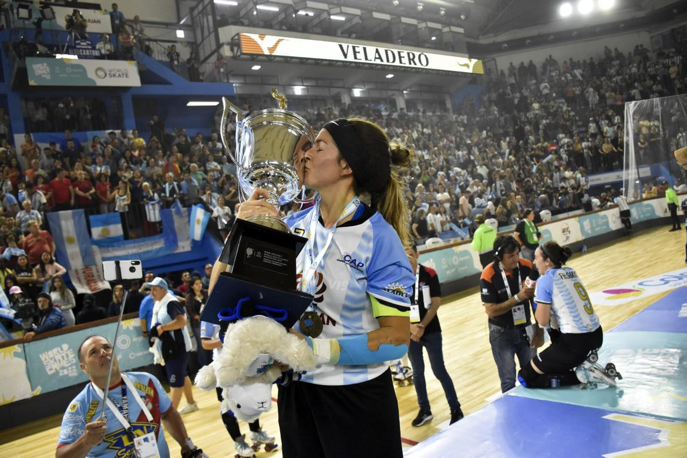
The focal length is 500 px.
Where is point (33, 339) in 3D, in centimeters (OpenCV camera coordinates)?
(-390, 138, 633)

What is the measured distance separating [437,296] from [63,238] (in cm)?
800

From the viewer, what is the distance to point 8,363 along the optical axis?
20.0 ft

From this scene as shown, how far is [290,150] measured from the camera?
5.28ft

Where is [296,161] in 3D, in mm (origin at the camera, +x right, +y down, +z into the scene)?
(-147, -212, 1587)

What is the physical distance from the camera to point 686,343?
5.00 m

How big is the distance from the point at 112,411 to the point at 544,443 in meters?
2.74

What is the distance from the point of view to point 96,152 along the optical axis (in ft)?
38.6

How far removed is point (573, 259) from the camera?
44.1ft

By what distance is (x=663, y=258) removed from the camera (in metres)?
11.1

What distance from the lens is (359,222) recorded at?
56.8 inches

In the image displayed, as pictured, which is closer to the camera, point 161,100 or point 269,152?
point 269,152

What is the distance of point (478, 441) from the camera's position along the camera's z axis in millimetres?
3521

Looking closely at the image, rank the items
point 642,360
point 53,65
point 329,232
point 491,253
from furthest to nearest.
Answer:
point 53,65, point 491,253, point 642,360, point 329,232

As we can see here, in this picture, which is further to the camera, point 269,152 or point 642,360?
point 642,360

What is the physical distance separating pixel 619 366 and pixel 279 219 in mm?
4565

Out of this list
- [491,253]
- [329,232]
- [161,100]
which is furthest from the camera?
[161,100]

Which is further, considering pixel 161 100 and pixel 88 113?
pixel 161 100

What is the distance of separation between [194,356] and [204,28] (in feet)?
47.6

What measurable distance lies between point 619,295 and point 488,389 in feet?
14.2

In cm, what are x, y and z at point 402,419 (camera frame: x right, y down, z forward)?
(55, 178, 471)

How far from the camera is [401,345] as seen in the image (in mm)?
1341

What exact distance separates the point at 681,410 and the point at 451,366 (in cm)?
278
